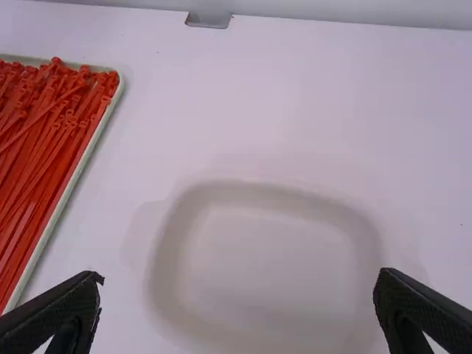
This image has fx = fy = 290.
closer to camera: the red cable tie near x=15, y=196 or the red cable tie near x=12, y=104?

The red cable tie near x=15, y=196.

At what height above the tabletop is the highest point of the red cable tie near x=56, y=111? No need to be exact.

2 centimetres.

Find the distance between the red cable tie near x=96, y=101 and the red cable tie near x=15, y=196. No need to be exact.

14 centimetres.

